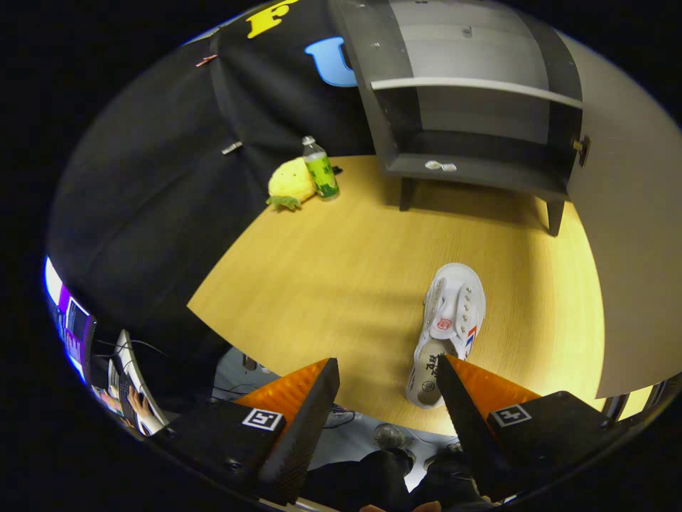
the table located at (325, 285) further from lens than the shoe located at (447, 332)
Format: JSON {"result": true}
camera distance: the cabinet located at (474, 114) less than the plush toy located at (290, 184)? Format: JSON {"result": true}
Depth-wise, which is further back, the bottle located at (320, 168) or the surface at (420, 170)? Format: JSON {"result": "bottle located at (320, 168)"}
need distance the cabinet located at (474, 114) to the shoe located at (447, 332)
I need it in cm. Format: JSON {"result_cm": 58}
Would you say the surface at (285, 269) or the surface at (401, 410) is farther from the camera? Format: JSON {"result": "surface at (285, 269)"}
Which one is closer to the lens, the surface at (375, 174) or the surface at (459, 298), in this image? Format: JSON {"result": "surface at (459, 298)"}
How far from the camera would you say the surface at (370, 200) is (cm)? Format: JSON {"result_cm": 58}
